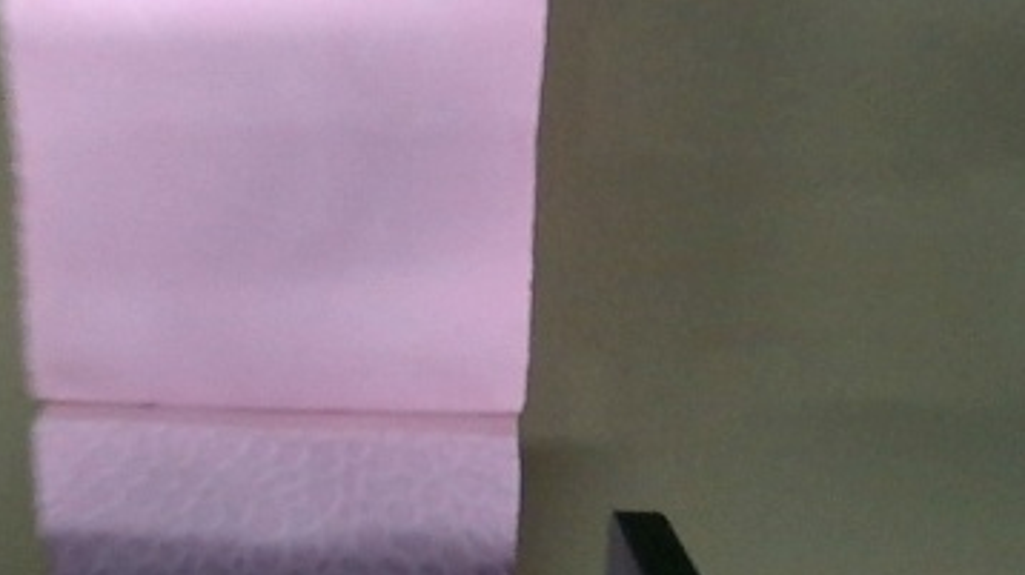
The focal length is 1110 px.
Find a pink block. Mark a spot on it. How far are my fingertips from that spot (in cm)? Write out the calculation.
Where the fingertips would meet: pixel (282, 565), depth ≈ 16.4 cm
Pink block: pixel (276, 133), depth ≈ 13.4 cm
Ahead = object depth − fingertip depth = 13.4 − 16.4 = -3.0 cm
Right of the fingertips ≈ 0.1 cm
Down from the fingertips ≈ -6.4 cm
Straight-line distance = √(ahead² + right² + down²) = √((-3.0)² + 0.1² + (-6.4)²) = 7.1 cm
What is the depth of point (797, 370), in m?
0.194
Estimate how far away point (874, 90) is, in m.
0.180
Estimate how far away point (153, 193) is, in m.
0.137
